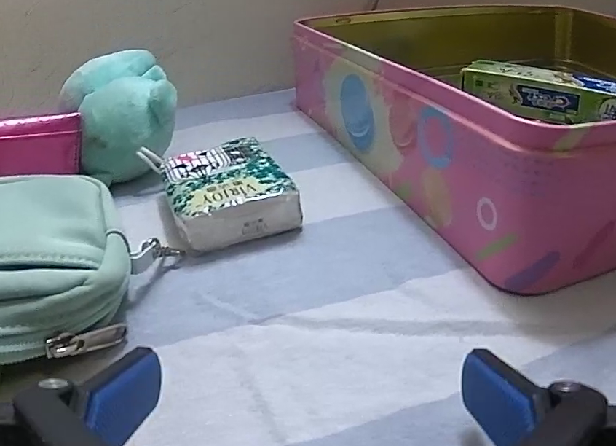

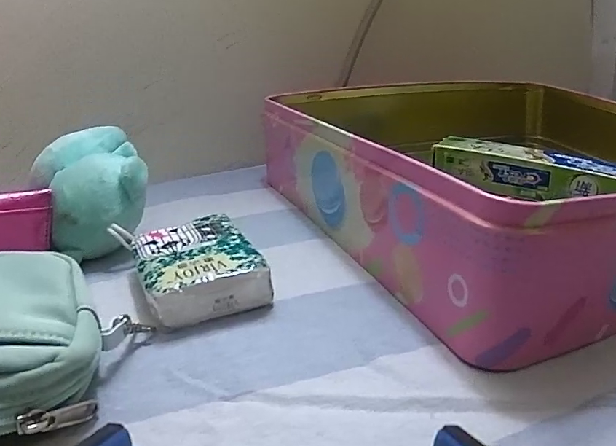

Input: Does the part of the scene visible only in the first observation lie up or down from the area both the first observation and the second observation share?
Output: Down.
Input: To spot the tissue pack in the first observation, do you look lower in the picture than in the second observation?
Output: No.
